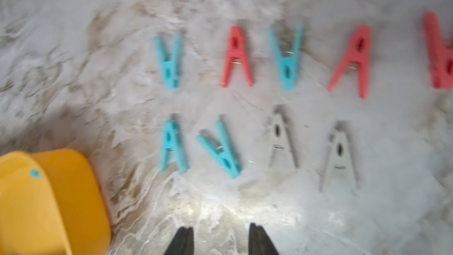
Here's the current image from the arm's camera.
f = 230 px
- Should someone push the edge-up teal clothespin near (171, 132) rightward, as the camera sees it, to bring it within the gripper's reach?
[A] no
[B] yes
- [B]
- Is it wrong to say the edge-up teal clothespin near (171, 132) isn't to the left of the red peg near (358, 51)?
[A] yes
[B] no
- [A]
